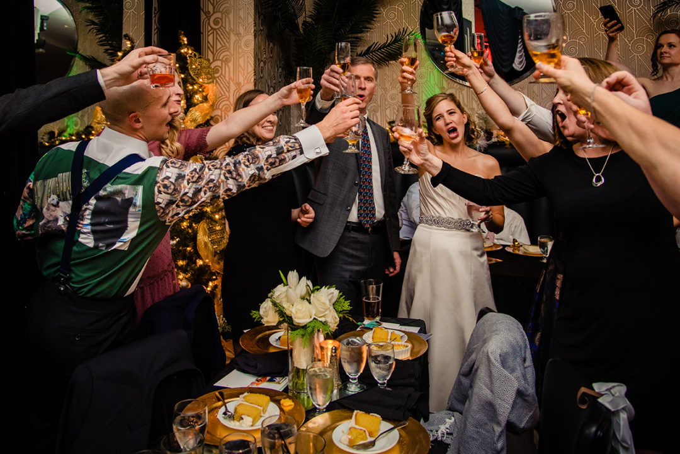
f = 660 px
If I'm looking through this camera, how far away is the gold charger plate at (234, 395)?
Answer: 1.95 metres
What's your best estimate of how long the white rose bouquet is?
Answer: 0.29 metres
